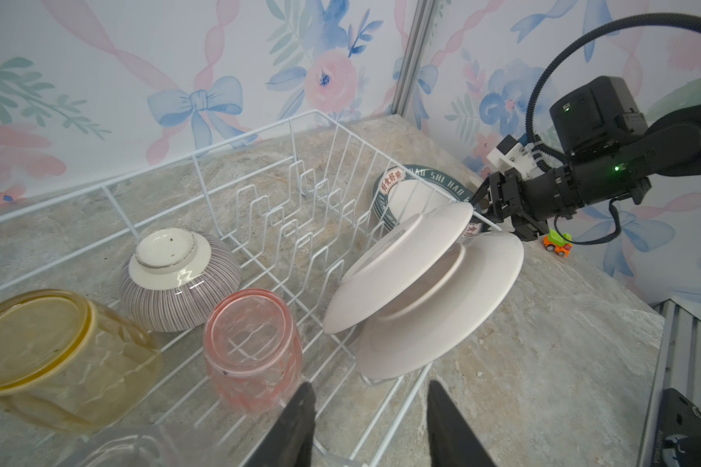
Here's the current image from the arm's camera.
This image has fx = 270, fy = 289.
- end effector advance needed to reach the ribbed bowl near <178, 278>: 15 centimetres
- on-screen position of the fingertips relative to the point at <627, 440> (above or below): above
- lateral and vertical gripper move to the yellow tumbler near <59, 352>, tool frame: left: 20 centimetres and down: 5 centimetres
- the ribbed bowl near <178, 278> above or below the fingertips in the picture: above
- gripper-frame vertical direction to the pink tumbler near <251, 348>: down
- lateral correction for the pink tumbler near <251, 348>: left
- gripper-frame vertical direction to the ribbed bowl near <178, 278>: down
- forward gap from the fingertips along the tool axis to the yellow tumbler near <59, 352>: 6 centimetres
